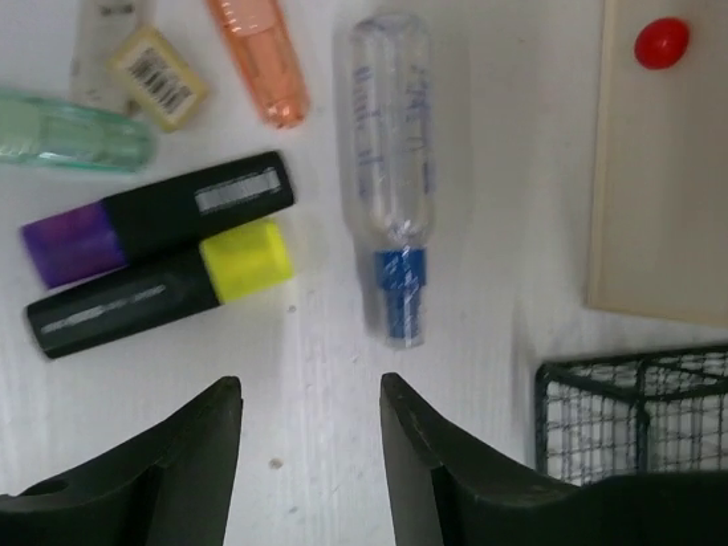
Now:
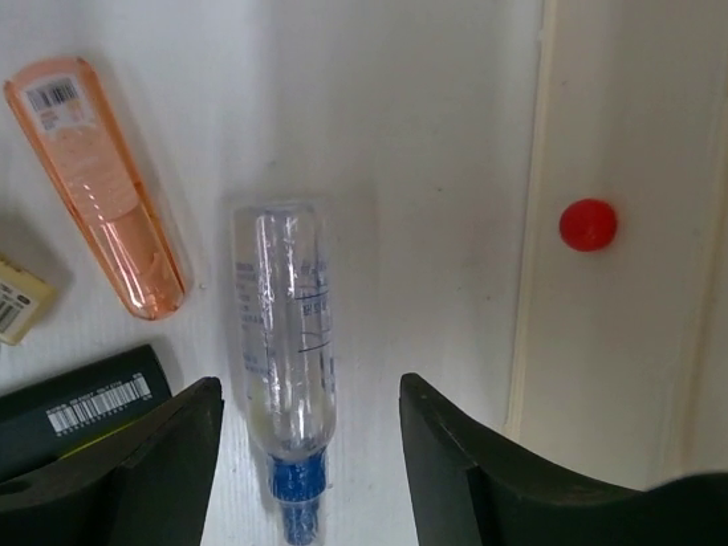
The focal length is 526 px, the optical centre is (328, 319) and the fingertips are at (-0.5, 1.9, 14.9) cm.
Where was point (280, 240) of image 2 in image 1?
[389, 53]
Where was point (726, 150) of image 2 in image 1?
out of view
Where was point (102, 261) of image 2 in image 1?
[244, 72]
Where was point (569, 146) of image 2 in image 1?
out of view
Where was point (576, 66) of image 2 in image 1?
out of view
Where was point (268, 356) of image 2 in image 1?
[377, 152]
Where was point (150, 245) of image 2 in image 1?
[282, 60]
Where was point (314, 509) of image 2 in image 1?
[416, 304]
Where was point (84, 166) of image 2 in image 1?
out of view
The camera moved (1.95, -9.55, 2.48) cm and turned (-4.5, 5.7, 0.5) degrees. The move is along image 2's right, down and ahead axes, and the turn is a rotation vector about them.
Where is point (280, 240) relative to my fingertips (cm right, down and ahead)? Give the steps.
Same point in image 1: (389, 53)
Lens distortion: small
Corrected for the turn = (389, 53) rotated by (4.5, -5.7, -0.5) degrees = (335, 0)
Parallax in y = 0 - 240 = -240 px
Pixels from centre = 0 - 319 = -319 px
Depth = (focal length * move down - pixels from centre * move ahead) / parallax = (526 * (-9.55) - (-319) * 2.48) / (-240) = (-5023.3 - (-791.12)) / (-240) = -4232.18 / (-240) = 17.6 cm
Right of the camera = (x - centre x) * depth / focal length = (280 - 328) * 17.6 / 526 = -1.6 cm
Down from the camera = (y - centre y) * depth / focal length = (240 - 319) * 17.6 / 526 = -2.6 cm
Offset = (right, down, depth) - fingertips = (-1.6, -2.6, 17.6) - (-0.5, 1.9, 14.9) = (-1.1, -4.5, 2.7) cm
Between the fingers? no
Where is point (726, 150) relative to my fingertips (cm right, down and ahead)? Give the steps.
Same point in image 1: out of view, so can't triangulate
Estimated depth ≈ 14.4 cm
Right of the camera = (x - centre x) * depth / focal length = (726 - 328) * 14.4 / 526 = 10.9 cm
Down from the camera = (y - centre y) * depth / focal length = (150 - 319) * 14.4 / 526 = -4.6 cm
Offset = (right, down, depth) - fingertips = (10.9, -4.6, 14.4) - (-0.5, 1.9, 14.9) = (11.4, -6.5, -0.5) cm
Between the fingers? no
